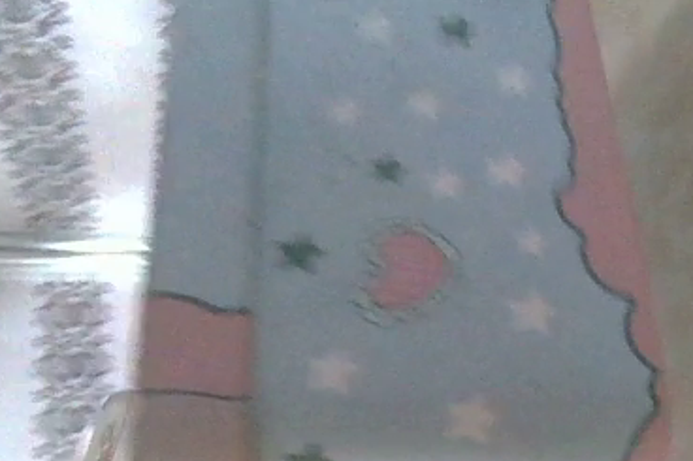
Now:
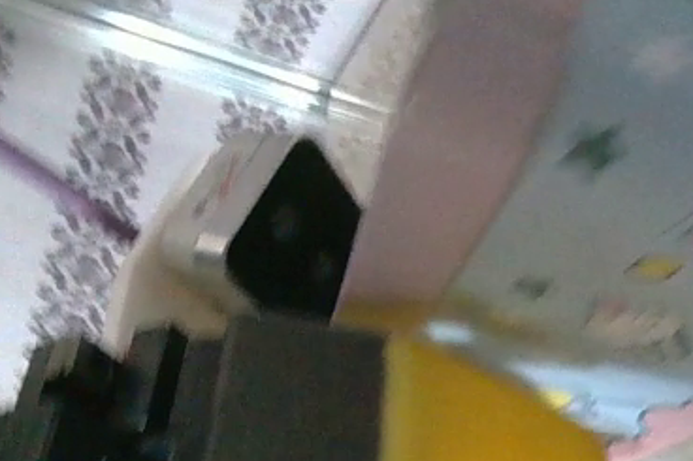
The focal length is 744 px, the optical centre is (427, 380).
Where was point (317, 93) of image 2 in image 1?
hidden
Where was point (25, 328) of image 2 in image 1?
out of view
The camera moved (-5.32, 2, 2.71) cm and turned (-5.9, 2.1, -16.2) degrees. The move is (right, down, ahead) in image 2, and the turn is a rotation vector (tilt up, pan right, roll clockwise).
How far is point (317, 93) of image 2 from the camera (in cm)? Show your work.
In image 1: hidden, so can't triangulate
Estimated depth ≈ 80.7 cm
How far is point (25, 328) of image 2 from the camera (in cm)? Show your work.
In image 1: out of view, so can't triangulate
Estimated depth ≈ 69.5 cm
